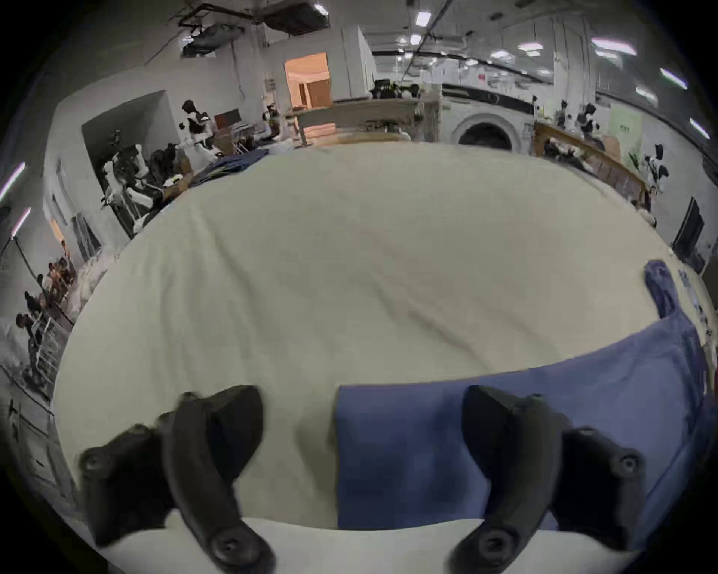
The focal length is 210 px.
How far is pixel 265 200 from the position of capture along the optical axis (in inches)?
12.98

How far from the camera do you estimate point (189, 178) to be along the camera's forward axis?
1.919 meters

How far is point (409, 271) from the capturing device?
186mm

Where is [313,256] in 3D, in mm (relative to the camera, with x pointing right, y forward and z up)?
(-46, 210, 31)

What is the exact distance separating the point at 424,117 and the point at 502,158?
0.795m

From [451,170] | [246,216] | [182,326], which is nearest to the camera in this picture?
[182,326]

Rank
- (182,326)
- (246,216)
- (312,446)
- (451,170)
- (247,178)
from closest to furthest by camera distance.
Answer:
1. (312,446)
2. (182,326)
3. (246,216)
4. (451,170)
5. (247,178)

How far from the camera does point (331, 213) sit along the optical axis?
26.9 cm

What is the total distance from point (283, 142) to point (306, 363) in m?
3.752

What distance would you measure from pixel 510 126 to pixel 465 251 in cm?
124.9

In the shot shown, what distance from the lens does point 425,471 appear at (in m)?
0.064

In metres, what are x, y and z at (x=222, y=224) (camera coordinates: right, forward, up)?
(-0.224, 0.293, 0.104)

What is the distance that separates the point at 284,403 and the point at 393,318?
0.097m

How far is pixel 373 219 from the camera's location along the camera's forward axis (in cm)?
24.9

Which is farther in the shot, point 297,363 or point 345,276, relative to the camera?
point 345,276

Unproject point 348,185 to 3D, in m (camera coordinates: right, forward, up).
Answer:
(-0.019, 0.334, 0.173)

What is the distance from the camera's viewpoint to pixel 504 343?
0.130 m

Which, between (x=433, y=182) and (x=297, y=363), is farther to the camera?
(x=433, y=182)

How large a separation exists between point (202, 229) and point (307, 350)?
12.37 inches

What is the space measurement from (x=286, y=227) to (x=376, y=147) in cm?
48.5

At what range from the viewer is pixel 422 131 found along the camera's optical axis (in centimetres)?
106.4

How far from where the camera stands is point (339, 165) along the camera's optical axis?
43.2cm
